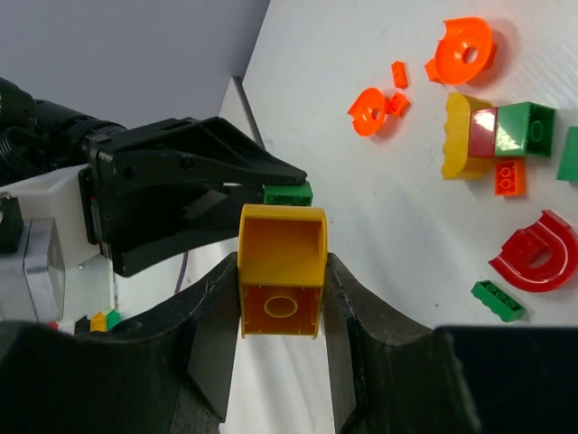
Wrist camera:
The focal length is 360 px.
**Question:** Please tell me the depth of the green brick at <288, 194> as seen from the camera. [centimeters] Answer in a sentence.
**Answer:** The green brick at <288, 194> lies at roughly 22.4cm from the camera.

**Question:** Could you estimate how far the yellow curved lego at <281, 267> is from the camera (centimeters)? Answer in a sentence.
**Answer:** Along the camera's viewing axis, the yellow curved lego at <281, 267> is 13.1cm out.

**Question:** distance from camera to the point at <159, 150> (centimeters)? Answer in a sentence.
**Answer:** The point at <159, 150> is at a depth of 19.8cm.

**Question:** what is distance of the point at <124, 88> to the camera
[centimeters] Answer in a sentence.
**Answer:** The point at <124, 88> sits 68.6cm from the camera.

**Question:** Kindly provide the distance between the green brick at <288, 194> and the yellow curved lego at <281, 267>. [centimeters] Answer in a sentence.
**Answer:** The Euclidean distance from the green brick at <288, 194> to the yellow curved lego at <281, 267> measures 9.8cm.

